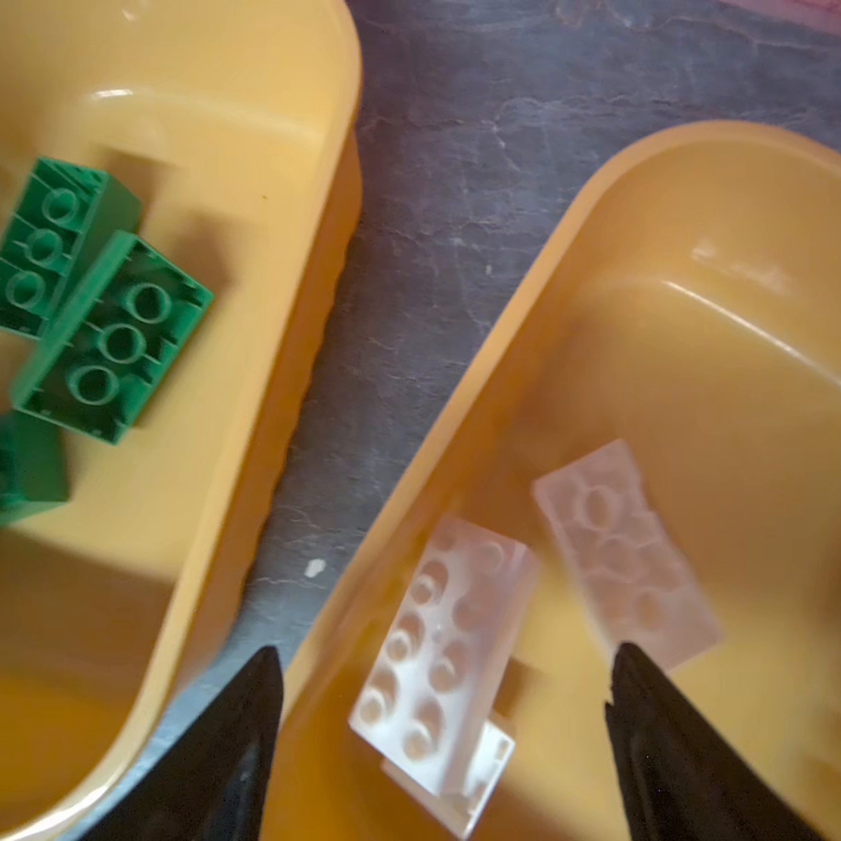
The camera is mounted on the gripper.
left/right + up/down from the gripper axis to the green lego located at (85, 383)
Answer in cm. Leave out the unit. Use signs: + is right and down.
(-12.5, -2.3)
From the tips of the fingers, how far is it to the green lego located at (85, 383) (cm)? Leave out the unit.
15.4
